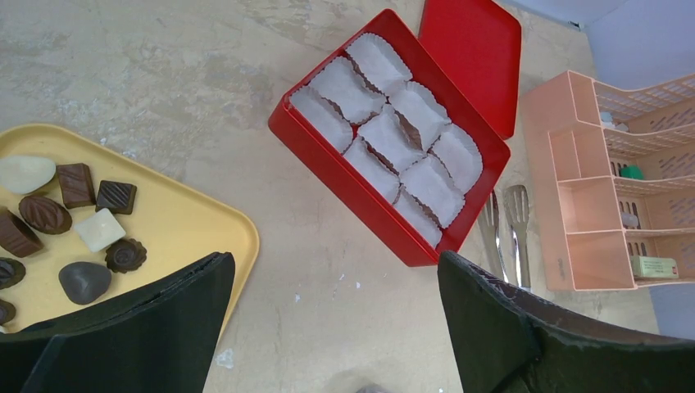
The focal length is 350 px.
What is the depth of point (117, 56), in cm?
33.0
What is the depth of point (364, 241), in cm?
40.9
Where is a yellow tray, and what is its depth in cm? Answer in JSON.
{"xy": [184, 225], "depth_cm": 32.4}
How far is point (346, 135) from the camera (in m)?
0.408
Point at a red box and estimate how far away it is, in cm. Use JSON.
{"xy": [295, 131], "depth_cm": 35.6}
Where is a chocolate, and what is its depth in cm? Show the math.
Pixel: (73, 173)
Endpoints: (72, 164), (80, 206)
Apparent size = sqrt((80 - 72)^2 + (206 - 164)^2) = 43 px
Real size ≈ 3.5 cm
Distance from the camera = focal length * real size / apparent size = 350 * 3.5 / 43 = 28.5 cm
